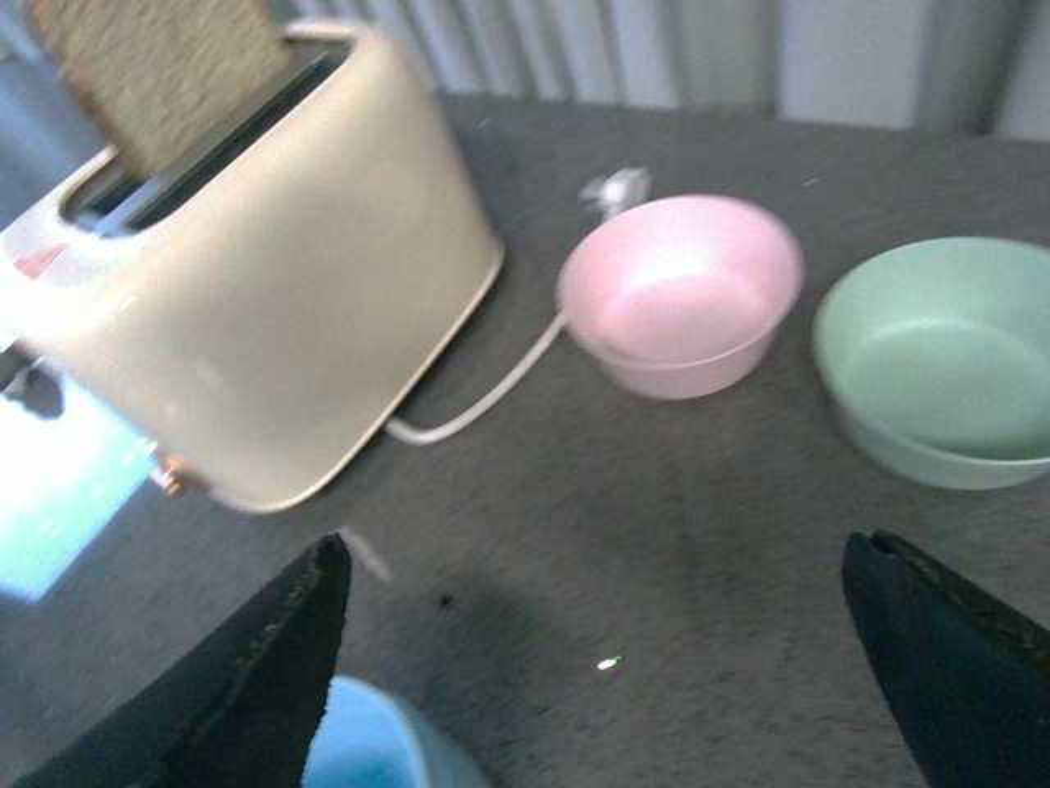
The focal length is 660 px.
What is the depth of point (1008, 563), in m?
0.256
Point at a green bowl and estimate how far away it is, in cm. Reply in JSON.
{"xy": [931, 337], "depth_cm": 31.4}
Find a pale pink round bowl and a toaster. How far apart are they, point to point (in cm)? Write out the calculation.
Pale pink round bowl: at (676, 294), depth ~ 37.1 cm
Toaster: at (253, 299), depth ~ 28.1 cm
Offset in the image plane ~ 20.4 cm
Depth offset = 37.1 - 28.1 = 9.0 cm
Distance = sqrt(offset in the image plane**2 + depth offset**2) = sqrt(20.4**2 + 9.0**2) = 22.3 cm
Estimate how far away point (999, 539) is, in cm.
26.2
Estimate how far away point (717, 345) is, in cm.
34.7
